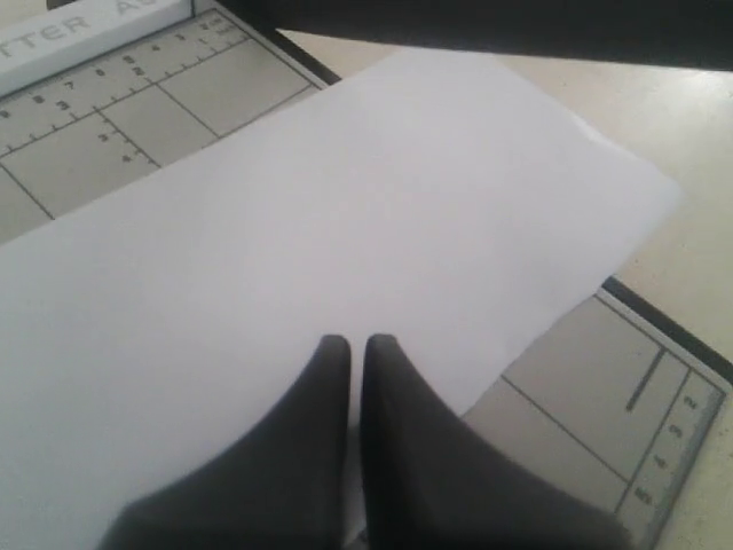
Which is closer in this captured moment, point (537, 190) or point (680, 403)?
point (680, 403)

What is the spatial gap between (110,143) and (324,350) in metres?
0.095

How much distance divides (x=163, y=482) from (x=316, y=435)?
0.053m

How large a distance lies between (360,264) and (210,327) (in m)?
0.041

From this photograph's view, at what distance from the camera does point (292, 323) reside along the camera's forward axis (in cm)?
13.5

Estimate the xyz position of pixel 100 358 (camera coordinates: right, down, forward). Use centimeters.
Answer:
(-5.8, 2.4, 12.4)

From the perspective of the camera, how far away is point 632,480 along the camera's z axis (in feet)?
0.422

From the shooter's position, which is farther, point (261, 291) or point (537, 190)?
point (537, 190)

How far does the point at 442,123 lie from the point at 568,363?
8.7 cm

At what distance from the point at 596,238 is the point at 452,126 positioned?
58 millimetres

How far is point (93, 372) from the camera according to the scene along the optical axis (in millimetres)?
122

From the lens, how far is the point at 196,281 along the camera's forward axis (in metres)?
0.138

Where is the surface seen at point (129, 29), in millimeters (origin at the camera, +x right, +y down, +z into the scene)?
(-73, -69, 178)

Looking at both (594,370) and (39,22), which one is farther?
(39,22)

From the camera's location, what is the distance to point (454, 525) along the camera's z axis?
52mm

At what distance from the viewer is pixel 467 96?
0.650 feet

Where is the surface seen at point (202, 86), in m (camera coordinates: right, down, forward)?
(-0.051, -0.051, 0.177)

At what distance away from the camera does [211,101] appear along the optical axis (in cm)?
17.4

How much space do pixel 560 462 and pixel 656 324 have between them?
5.1cm

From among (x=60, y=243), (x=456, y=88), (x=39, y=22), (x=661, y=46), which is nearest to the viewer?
(x=661, y=46)

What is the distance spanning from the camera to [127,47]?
0.179 metres

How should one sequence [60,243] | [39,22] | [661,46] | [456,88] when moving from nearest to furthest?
1. [661,46]
2. [60,243]
3. [39,22]
4. [456,88]

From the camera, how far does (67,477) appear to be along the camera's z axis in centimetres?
11.0
